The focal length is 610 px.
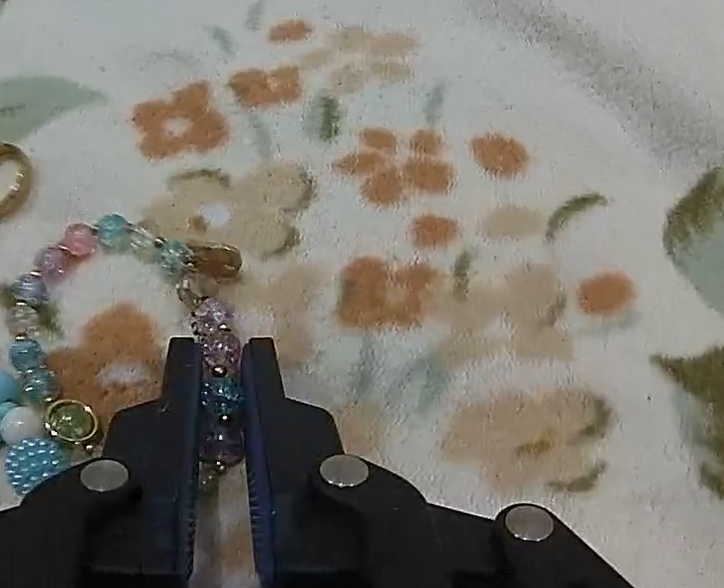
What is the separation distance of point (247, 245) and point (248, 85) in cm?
5.0

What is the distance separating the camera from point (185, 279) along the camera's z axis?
13.3 cm

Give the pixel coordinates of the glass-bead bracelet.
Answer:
(104, 244)

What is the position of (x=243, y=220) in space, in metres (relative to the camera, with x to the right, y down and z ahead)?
(-0.028, -0.017, 0.139)

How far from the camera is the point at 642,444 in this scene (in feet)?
0.375

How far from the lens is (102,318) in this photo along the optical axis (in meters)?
0.128

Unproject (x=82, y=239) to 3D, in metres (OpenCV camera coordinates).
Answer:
(-0.068, -0.012, 0.137)

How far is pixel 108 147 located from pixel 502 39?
4.60 inches

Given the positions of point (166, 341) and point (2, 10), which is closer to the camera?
point (166, 341)

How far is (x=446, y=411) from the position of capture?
0.389 feet

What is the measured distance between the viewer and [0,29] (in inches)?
6.72

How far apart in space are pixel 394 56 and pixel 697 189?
9.3 cm

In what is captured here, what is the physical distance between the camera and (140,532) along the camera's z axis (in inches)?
2.82

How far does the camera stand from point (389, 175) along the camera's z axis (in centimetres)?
14.4

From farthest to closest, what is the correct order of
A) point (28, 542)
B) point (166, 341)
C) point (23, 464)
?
1. point (166, 341)
2. point (23, 464)
3. point (28, 542)

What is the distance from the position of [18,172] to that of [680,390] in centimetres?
17.5

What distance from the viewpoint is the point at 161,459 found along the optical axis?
0.085 meters
